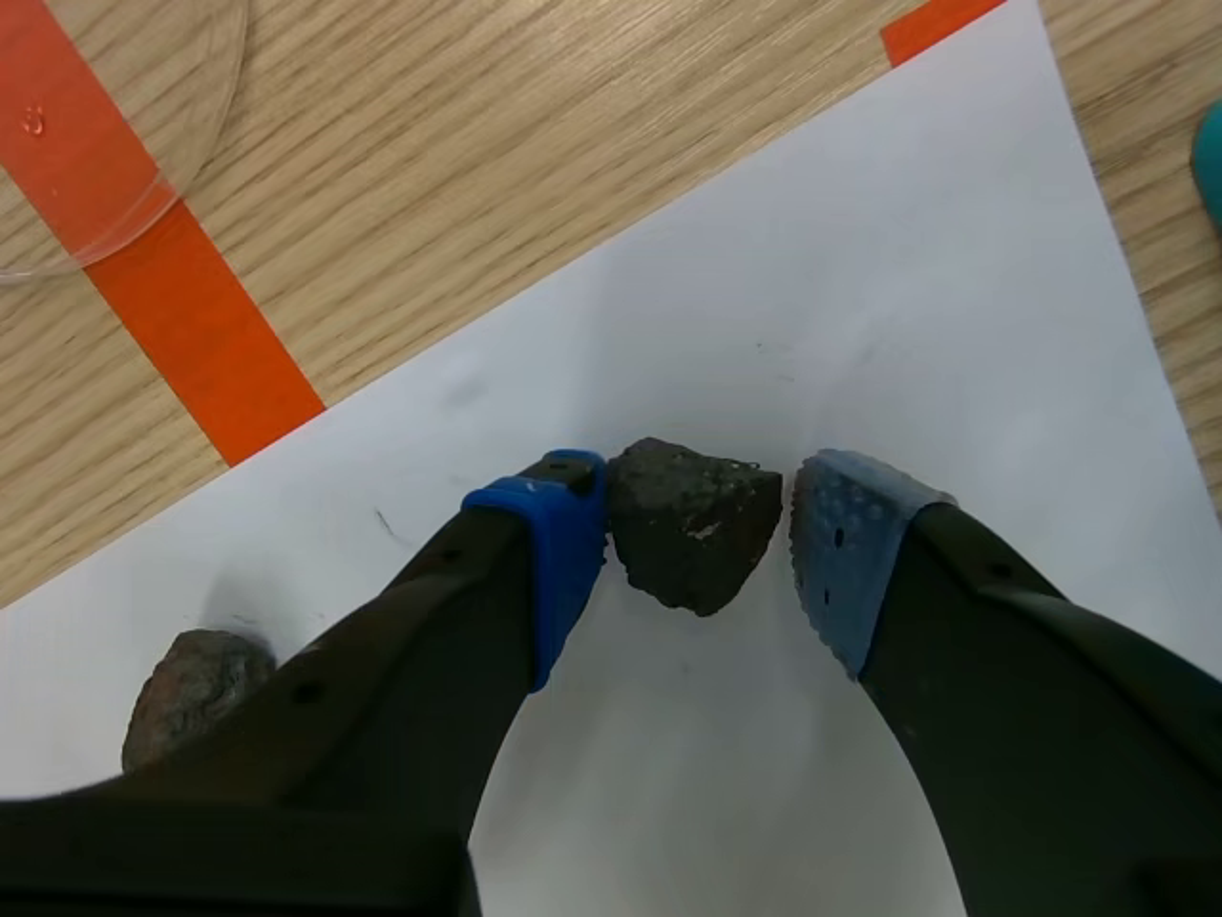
Operator: How wide is the dark lumpy mineral near [694, 516] where the fingers would close on it, in millimetres?
Robot: 27 millimetres
Operator: distance from the dark lumpy mineral near [694, 516] to the white paper sheet near [902, 287], in millimetres?
Robot: Close to 46 millimetres.
Operator: The dark lumpy mineral near [694, 516] — depth, in millimetres?
Robot: 117 millimetres, roughly.
